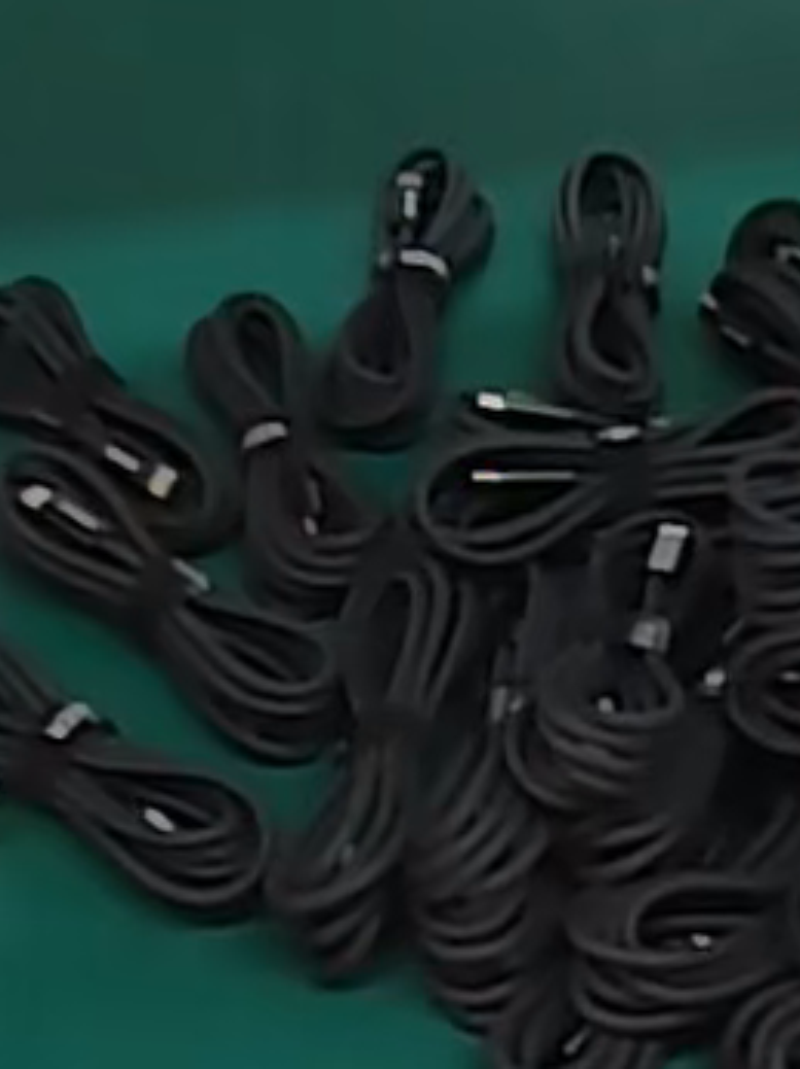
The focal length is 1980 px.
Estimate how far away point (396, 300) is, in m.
0.57
